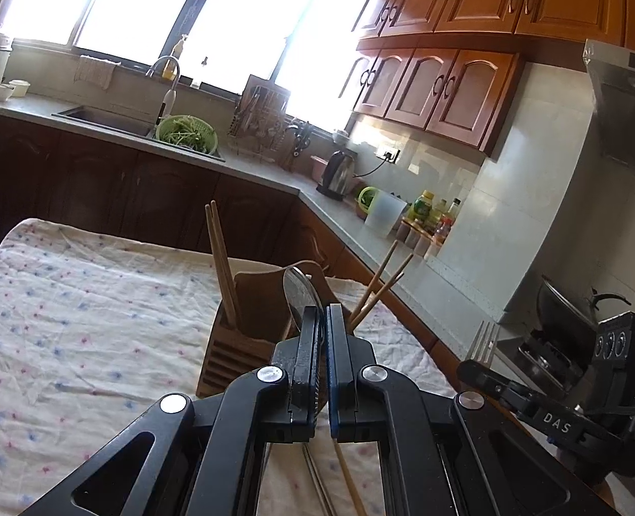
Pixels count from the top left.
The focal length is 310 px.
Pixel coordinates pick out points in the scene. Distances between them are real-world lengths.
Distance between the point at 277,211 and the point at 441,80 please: 0.933 metres
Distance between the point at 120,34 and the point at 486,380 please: 2.126 metres
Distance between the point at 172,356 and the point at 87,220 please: 1.054 metres
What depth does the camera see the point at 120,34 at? 1.199 metres
